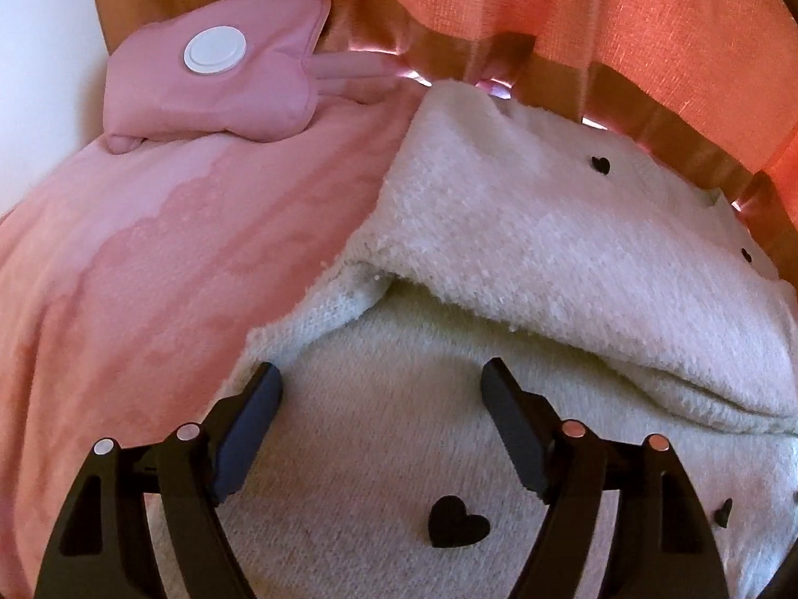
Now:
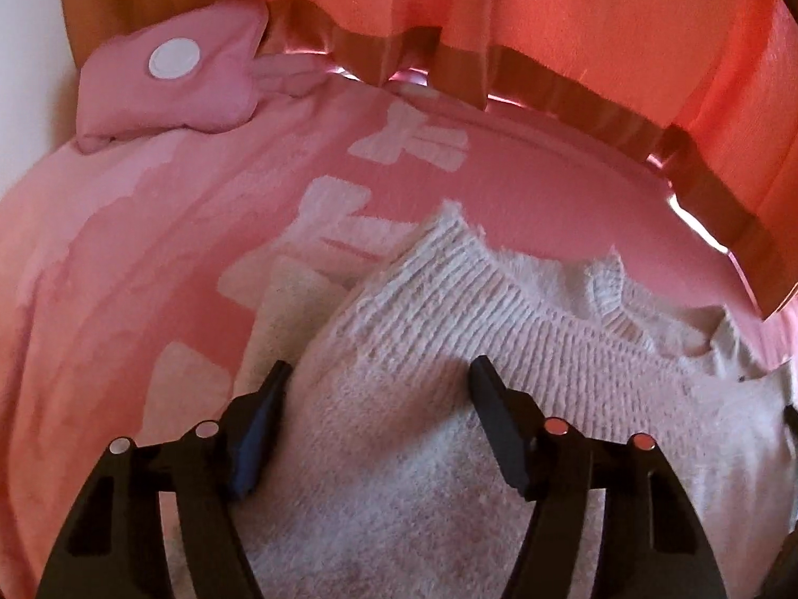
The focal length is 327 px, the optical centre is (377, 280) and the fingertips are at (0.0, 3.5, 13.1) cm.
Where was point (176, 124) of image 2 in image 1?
[216, 128]
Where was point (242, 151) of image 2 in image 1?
[296, 168]
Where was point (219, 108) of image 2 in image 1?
[268, 111]
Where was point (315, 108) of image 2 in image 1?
[385, 118]
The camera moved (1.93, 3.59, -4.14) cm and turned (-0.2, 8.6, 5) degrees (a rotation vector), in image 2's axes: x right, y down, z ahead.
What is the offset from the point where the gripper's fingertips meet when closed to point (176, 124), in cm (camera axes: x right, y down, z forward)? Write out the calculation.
Same point in image 1: (216, 128)
Lens distortion: too large to triangulate
Depth ≈ 22.2 cm
Right of the camera ≈ -17.7 cm
Down from the camera ≈ -13.7 cm
Offset = (right, down, depth) − fingertips = (-17.7, -13.7, 22.2) − (0.0, 3.5, 13.1) = (-17.7, -17.2, 9.1) cm
If I closed now, would that point be between the fingertips? no
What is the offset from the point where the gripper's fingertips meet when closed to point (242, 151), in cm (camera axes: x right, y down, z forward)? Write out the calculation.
Same point in image 1: (296, 168)
Lens distortion: too large to triangulate
Depth ≈ 21.0 cm
Right of the camera ≈ -9.8 cm
Down from the camera ≈ -9.4 cm
Offset = (right, down, depth) − fingertips = (-9.8, -9.4, 21.0) − (0.0, 3.5, 13.1) = (-9.8, -12.9, 7.9) cm
If I closed now, would that point be between the fingertips? no
